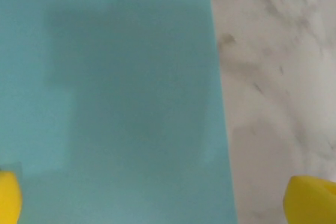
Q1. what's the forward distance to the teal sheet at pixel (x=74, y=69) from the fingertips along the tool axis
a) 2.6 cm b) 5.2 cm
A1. a) 2.6 cm

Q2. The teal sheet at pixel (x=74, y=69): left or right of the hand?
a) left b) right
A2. a) left

